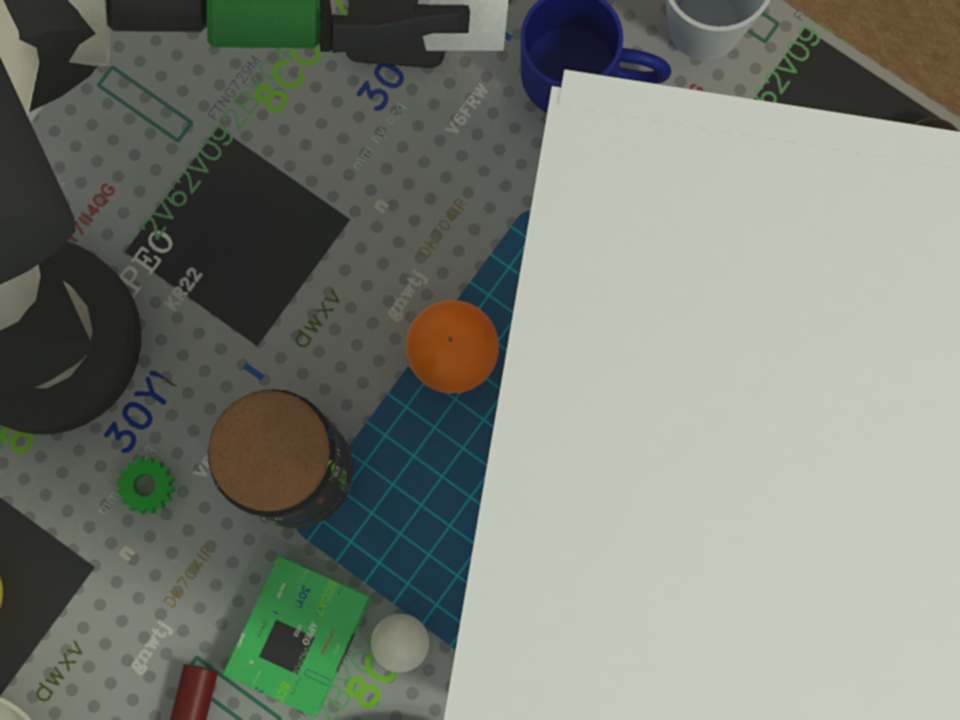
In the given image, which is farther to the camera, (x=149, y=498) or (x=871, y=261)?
(x=149, y=498)

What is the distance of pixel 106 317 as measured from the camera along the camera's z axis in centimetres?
132.3

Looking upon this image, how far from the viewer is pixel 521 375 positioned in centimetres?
67.8

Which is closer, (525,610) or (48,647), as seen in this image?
(525,610)

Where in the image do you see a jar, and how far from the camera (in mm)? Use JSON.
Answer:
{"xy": [280, 459], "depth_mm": 1187}

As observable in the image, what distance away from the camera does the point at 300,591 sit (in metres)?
1.300

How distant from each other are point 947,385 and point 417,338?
658 millimetres

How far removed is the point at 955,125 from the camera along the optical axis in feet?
4.474

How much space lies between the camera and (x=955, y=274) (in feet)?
2.227

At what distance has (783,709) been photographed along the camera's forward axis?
658 mm

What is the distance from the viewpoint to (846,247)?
68.1 cm

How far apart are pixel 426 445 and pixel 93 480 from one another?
23.7 cm

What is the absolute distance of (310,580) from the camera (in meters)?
1.301

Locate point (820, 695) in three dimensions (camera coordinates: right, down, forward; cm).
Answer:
(11.8, 11.7, 65.9)

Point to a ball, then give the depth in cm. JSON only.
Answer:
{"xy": [400, 643], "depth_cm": 127.9}

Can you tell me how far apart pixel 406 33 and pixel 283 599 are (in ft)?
1.447

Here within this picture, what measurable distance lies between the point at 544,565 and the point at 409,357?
0.648 meters

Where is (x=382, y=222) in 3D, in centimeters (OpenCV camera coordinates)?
(-7.0, -9.9, 136.4)
